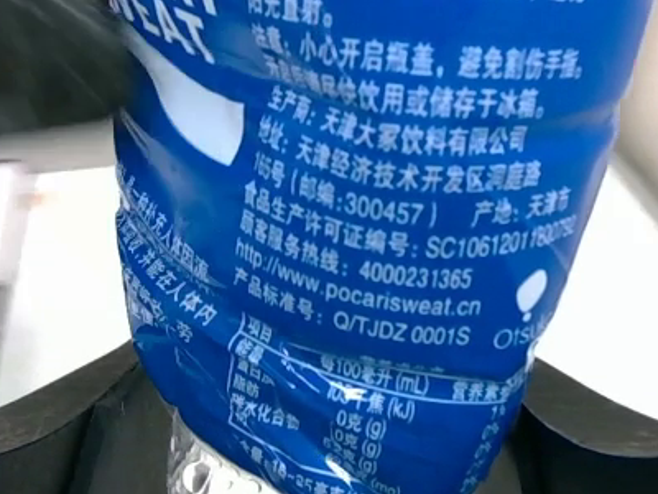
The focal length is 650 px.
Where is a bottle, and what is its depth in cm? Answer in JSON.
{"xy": [385, 18], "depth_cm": 5.5}
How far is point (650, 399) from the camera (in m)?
0.575
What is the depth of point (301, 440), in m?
0.075
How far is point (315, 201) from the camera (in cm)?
6.4
